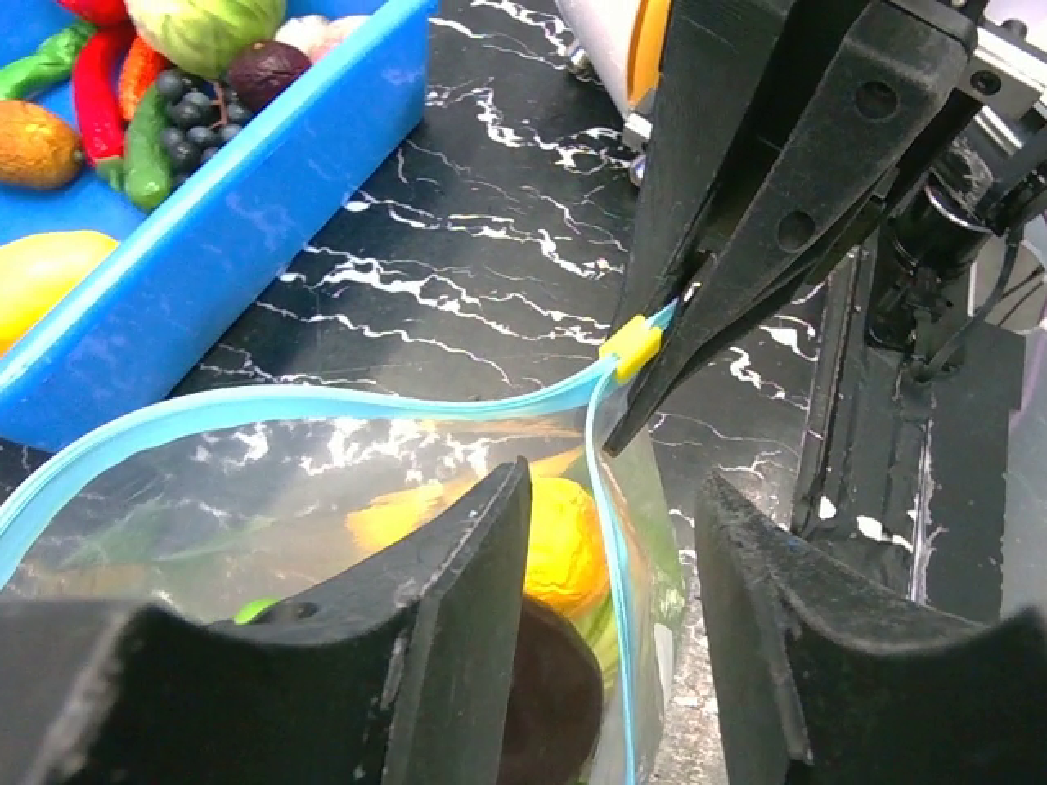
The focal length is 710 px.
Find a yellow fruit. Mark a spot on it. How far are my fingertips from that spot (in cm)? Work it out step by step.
Where the fingertips would meet: at (609, 489), depth ≈ 14.9 cm
Yellow fruit: at (17, 143), depth ≈ 42.7 cm
Ahead = object depth − fingertip depth = 42.7 − 14.9 = 27.8 cm
Right of the fingertips ≈ -36.6 cm
Down from the fingertips ≈ -17.6 cm
Total distance = √(ahead² + right² + down²) = √(27.8² + (-36.6)² + (-17.6)²) = 49.2 cm
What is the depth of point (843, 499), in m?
0.44
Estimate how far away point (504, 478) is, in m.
0.14
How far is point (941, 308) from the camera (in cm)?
50.1
